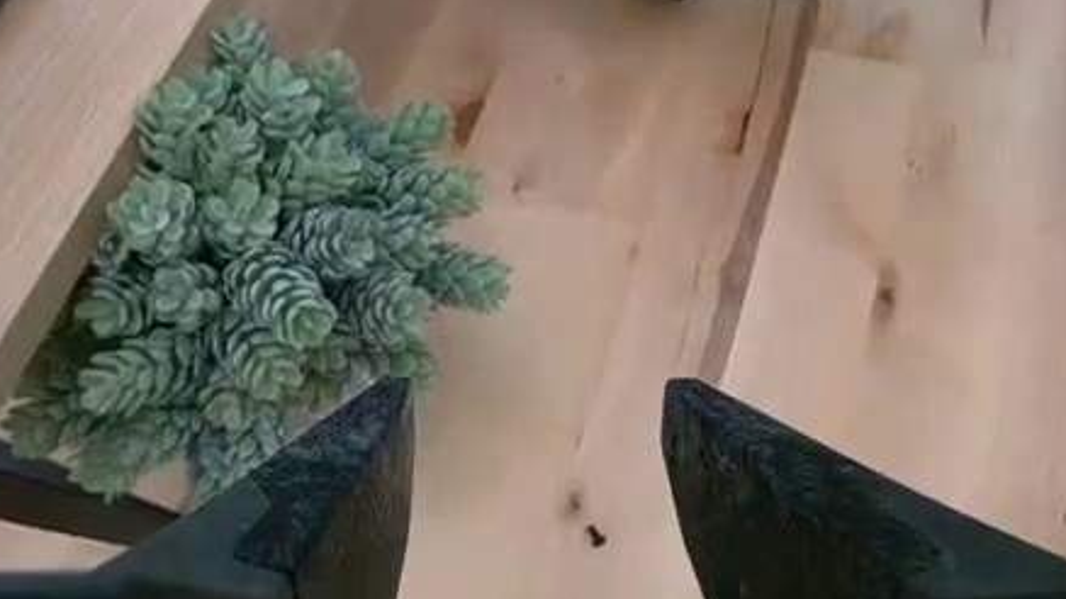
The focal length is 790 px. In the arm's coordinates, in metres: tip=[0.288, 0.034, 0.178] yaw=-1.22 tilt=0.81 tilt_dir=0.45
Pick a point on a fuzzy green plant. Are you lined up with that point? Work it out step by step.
Fuzzy green plant: pixel (276, 269)
Going straight down, the gripper lands at: (561, 567)
Error right in the picture ≈ -0.065 m
Error up in the picture ≈ 0.056 m
Picture right, in the arm's axes = (cos(yaw), sin(yaw)) = (cos(-1.22), sin(-1.22)) = (0.344, -0.939)
Picture up, in the arm's axes = (-sin(yaw), cos(yaw)) = (0.939, 0.344)
Move = error right × picture right + error up × picture up = -0.065 × (0.344, -0.939) + 0.056 × (0.939, 0.344) = (0.030, 0.080) m
Target = tip + move = (0.288, 0.034) + (0.030, 0.080) = (0.318, 0.114) m
Distance to move = √(0.030² + 0.080²) = 0.085 m
Lined up (within 0.02 m)? 0.085 ≥ 0.02, so no
